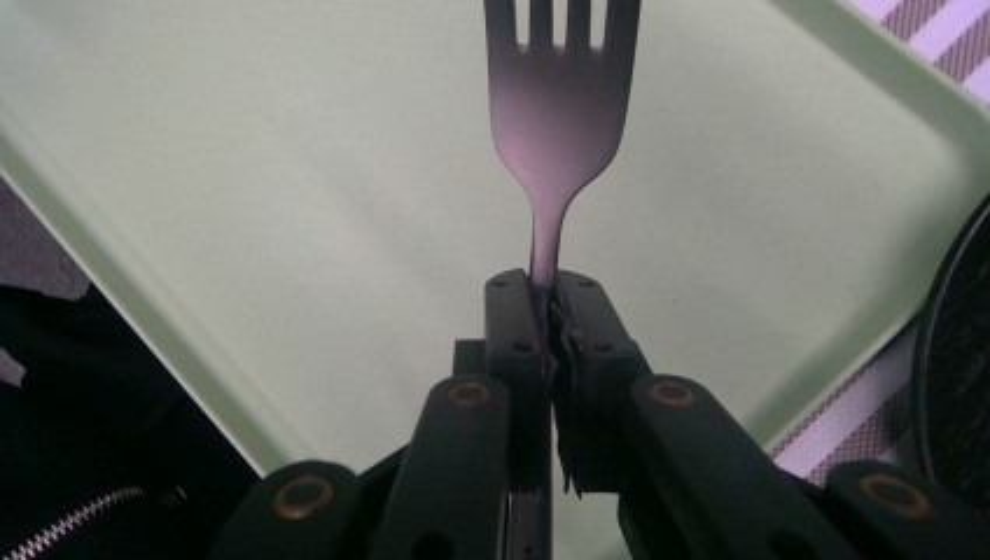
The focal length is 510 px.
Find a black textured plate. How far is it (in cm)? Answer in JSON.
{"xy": [951, 381], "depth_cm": 15.4}
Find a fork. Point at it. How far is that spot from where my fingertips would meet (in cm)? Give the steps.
Where the fingertips would meet: pixel (534, 309), depth ≈ 11.2 cm
Fork: pixel (559, 87), depth ≈ 9.2 cm
Forward = object depth − fingertip depth = 9.2 − 11.2 = -2.0 cm
Right of the fingertips ≈ 0.3 cm
Down from the fingertips ≈ -4.2 cm
Straight-line distance = √(forward² + right² + down²) = √((-2.0)² + 0.3² + (-4.2)²) = 4.7 cm
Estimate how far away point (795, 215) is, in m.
0.179
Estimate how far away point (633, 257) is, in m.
0.189
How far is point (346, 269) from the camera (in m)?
0.207
